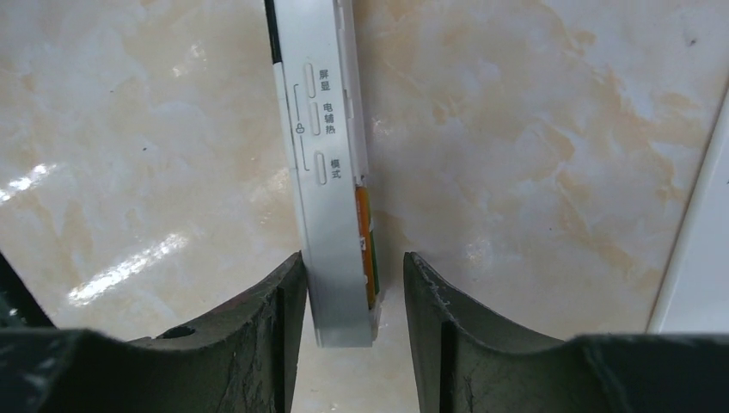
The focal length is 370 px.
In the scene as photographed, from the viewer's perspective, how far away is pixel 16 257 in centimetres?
18.2

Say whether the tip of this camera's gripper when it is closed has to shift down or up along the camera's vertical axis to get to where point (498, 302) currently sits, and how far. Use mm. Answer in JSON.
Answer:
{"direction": "down", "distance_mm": 18}

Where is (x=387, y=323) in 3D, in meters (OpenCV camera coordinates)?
(0.010, 0.050, 0.163)

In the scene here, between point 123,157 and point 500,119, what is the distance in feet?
0.52

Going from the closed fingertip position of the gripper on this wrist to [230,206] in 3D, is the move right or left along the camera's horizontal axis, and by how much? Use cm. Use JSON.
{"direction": "left", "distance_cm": 5.3}

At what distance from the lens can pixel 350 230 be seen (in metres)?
0.12

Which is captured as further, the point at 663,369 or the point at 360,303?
the point at 360,303

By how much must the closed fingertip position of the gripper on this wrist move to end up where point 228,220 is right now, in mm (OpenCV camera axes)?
(-55, -15, 12)

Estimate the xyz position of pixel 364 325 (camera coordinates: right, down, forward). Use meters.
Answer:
(0.000, 0.041, 0.132)

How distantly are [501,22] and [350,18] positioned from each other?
2.06 inches

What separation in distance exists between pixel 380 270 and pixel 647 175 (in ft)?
0.35

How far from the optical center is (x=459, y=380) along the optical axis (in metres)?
0.07

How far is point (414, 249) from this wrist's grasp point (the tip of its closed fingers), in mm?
25

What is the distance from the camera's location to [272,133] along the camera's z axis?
148 mm

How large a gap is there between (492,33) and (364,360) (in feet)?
0.47

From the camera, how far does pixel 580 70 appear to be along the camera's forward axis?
12.8 cm

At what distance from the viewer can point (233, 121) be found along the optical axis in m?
0.15

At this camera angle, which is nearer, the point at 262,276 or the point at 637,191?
the point at 637,191

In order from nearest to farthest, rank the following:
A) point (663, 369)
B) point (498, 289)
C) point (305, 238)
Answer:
point (663, 369) < point (305, 238) < point (498, 289)

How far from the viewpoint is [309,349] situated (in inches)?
6.76

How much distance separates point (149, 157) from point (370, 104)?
0.10 meters

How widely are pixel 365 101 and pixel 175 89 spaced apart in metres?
0.08

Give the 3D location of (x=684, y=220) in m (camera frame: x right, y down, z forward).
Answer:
(0.118, 0.004, 0.136)

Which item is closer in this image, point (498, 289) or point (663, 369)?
point (663, 369)

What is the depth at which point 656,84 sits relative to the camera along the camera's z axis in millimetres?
126

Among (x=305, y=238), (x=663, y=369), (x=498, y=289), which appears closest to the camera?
(x=663, y=369)

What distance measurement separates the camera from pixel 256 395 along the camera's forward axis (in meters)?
0.07
